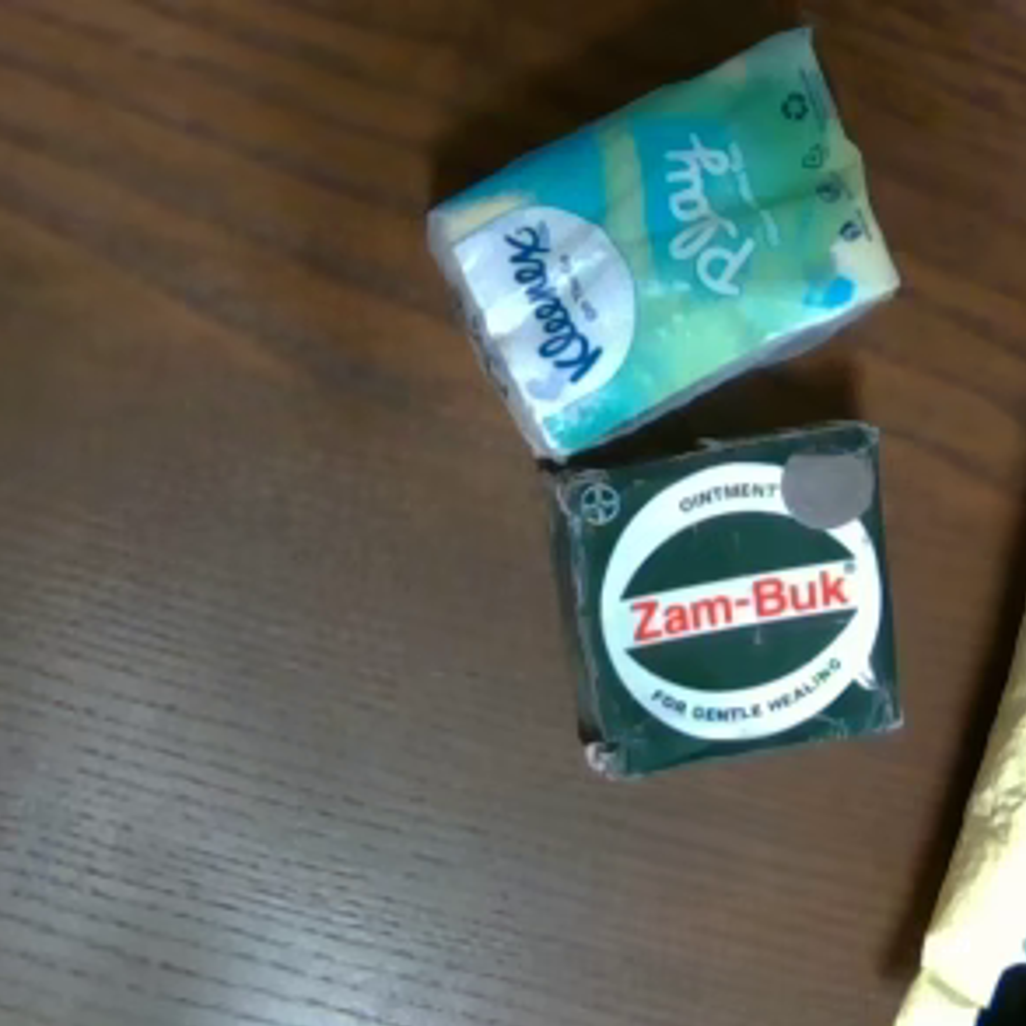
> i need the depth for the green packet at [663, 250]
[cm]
Its depth is about 20.3cm.
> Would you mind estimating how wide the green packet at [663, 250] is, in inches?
Somewhere near 2.0in.
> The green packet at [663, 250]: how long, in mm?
76mm end to end.
